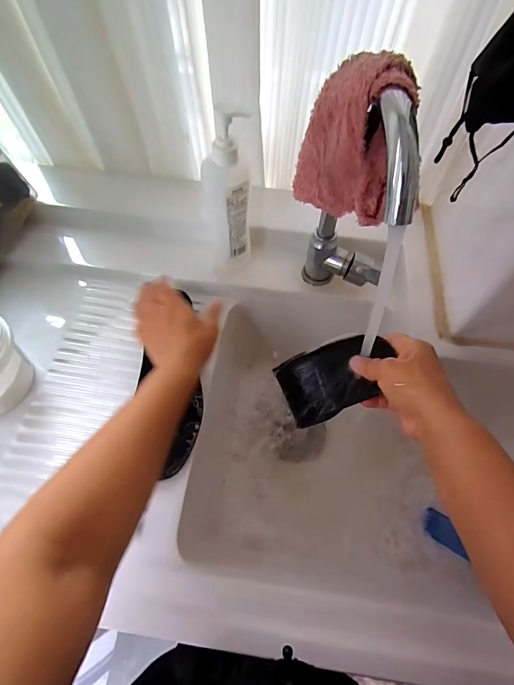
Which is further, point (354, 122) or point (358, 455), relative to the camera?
point (358, 455)

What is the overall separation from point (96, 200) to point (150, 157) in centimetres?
16.2

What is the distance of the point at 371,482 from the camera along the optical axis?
610mm

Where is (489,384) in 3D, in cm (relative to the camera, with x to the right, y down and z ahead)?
(35.4, 6.5, 56.1)

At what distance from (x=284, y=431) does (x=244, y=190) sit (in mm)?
392

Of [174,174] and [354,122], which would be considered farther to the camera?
[174,174]

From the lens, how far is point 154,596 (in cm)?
44.4

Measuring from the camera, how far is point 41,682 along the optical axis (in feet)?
0.679

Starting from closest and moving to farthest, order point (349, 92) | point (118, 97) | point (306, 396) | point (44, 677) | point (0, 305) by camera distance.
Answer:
point (44, 677) → point (349, 92) → point (306, 396) → point (118, 97) → point (0, 305)

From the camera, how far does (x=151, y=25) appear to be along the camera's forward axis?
0.436 meters

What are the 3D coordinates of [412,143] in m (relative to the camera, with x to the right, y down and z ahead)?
(0.116, -0.148, 0.275)

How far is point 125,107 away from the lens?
557 millimetres

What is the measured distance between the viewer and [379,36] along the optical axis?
41.3 cm

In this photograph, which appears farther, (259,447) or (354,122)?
(259,447)

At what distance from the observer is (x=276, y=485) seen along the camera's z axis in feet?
1.988

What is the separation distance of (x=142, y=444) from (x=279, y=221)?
48.1cm

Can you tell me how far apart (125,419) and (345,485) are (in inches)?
16.48

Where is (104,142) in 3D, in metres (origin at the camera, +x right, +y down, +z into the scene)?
(-0.255, -0.335, 0.617)

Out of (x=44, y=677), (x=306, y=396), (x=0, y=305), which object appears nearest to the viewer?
(x=44, y=677)

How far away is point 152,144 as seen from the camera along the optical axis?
0.604m

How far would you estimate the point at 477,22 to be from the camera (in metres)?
0.394

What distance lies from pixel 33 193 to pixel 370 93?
560mm

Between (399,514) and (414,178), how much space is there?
509 mm
